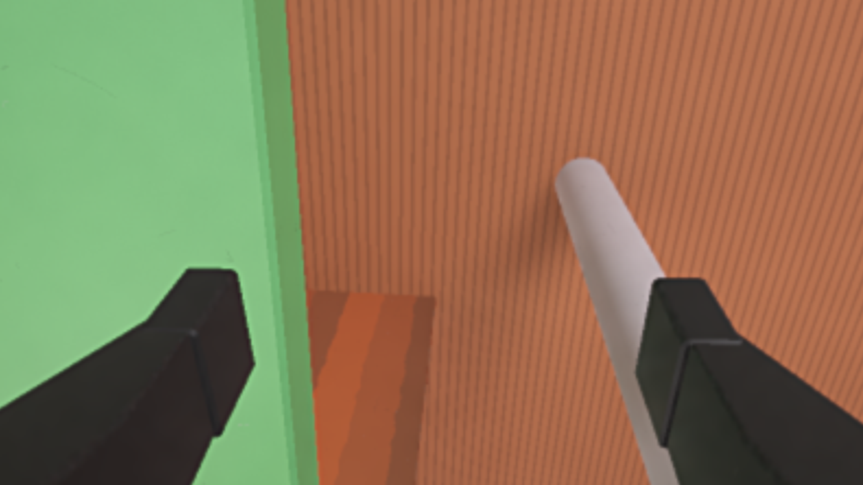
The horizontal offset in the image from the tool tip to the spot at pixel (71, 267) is 10.8 centimetres to the left.
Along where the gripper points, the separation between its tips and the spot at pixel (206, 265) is 6.8 centimetres.
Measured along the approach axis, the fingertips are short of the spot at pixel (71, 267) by 6.8 centimetres.
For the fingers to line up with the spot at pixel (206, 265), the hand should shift 7.0 centimetres to the left.
